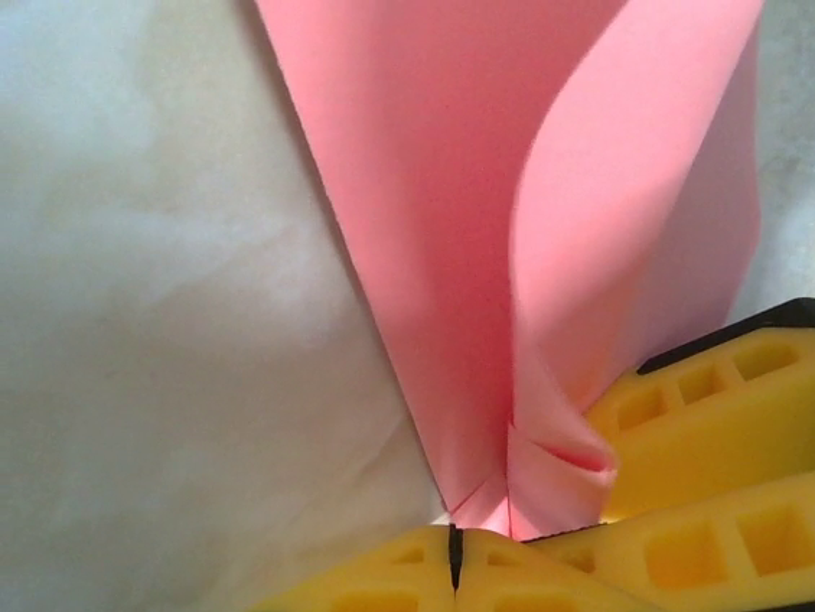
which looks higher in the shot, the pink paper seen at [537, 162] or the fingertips The pink paper seen at [537, 162]
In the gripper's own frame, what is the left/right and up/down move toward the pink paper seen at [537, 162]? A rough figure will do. 1 cm right, 6 cm up
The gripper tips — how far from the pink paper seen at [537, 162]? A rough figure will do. Around 7 cm
